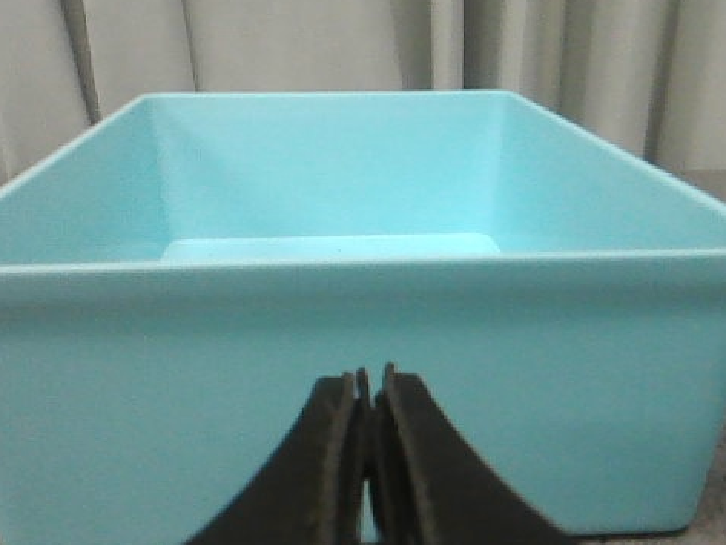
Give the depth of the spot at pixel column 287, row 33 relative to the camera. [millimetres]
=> 643 millimetres
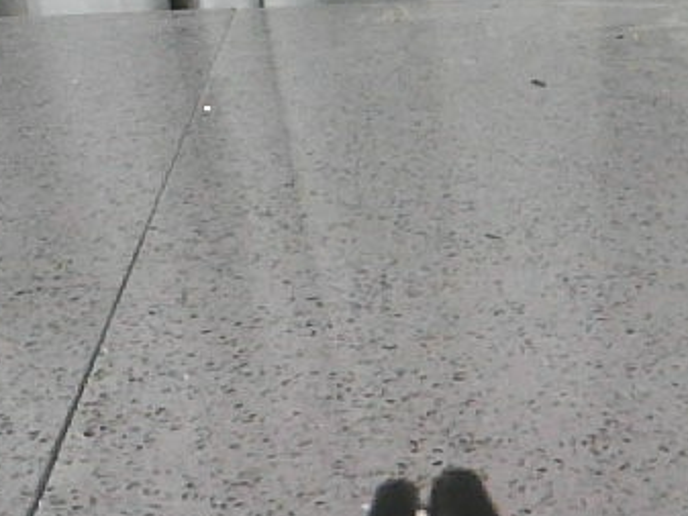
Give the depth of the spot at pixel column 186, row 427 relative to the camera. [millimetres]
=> 263 millimetres
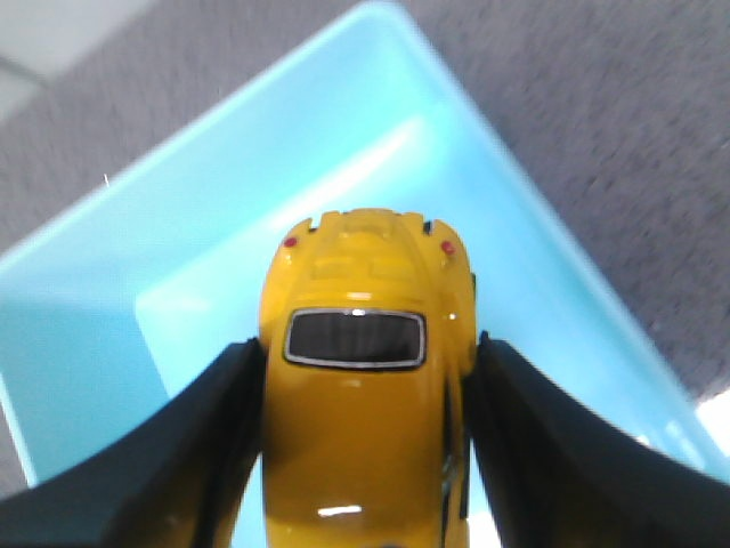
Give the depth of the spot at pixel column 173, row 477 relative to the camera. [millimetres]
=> 74 millimetres
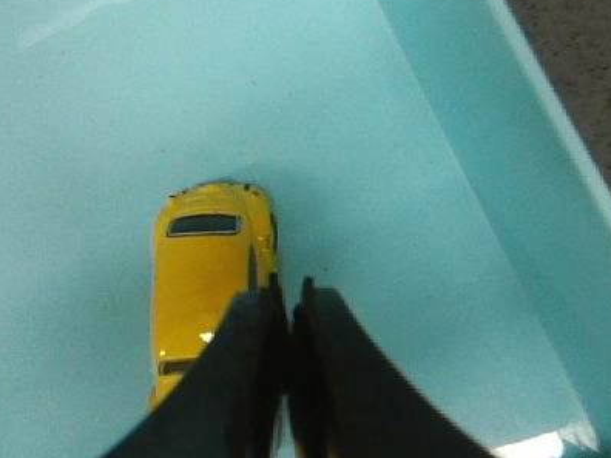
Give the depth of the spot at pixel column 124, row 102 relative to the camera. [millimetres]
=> 314 millimetres
